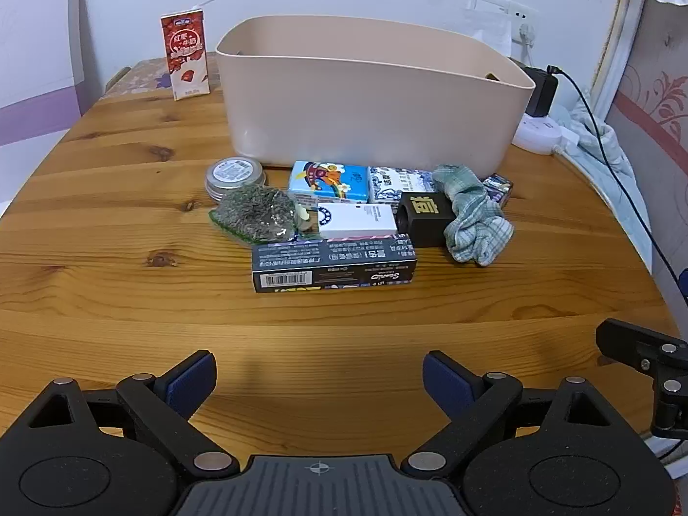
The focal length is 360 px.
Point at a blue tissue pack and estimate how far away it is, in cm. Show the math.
Position in the image: (329, 181)
Edges: (288, 183), (367, 189)
Size in the image = sqrt((367 - 288)^2 + (189 - 183)^2) = 79 px
Real size: about 6.4 cm
Depth = focal length * real size / size in the image = 360 * 6.4 / 79 = 29.2 cm
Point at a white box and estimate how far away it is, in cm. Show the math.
Position in the image: (355, 221)
Edges: (319, 222), (394, 219)
Size in the image = sqrt((394 - 319)^2 + (222 - 219)^2) = 75 px
Real size: about 5.8 cm
Depth = focal length * real size / size in the image = 360 * 5.8 / 75 = 27.8 cm
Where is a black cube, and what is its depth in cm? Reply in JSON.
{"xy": [424, 220], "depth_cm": 25.4}
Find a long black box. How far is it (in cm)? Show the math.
Position in the image: (333, 266)
Edges: (252, 271), (415, 257)
Size in the image = sqrt((415 - 252)^2 + (271 - 257)^2) = 164 px
Real size: about 10.8 cm
Depth = focal length * real size / size in the image = 360 * 10.8 / 164 = 23.7 cm
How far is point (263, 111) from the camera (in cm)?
27.5
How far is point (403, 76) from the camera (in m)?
0.240
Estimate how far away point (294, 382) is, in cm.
20.3
